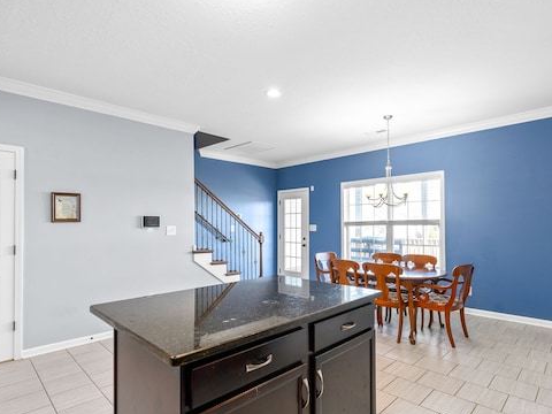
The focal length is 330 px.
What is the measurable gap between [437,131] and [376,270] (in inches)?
104

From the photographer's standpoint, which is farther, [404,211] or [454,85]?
[404,211]

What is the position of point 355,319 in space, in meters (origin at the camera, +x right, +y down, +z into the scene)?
(0.44, 0.61, 1.73)

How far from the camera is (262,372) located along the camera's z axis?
1.28 metres

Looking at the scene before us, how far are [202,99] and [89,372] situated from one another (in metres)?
2.96

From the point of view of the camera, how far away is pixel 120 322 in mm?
1405

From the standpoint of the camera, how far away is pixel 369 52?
276 centimetres

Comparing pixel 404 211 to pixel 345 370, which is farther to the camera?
pixel 404 211

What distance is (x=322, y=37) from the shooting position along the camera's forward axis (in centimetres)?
257

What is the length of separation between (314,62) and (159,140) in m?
2.45

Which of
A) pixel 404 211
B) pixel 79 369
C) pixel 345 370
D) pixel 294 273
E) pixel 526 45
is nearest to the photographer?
pixel 345 370

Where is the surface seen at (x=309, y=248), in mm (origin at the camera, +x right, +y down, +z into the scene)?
(735, 895, 6890)

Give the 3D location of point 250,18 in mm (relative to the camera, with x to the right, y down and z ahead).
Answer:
(-170, -1299, 2370)

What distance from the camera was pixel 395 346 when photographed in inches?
133

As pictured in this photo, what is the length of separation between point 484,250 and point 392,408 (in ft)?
10.4

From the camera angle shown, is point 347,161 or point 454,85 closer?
point 454,85

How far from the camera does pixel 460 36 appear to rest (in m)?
2.49

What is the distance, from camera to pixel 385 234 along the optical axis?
5.64 meters

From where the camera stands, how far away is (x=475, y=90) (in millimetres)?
3463

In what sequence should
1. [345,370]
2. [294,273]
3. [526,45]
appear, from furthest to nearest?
[294,273], [526,45], [345,370]

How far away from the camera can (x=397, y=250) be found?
18.0 feet

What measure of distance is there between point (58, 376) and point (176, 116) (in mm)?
3117

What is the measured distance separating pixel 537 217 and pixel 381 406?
3.36 meters
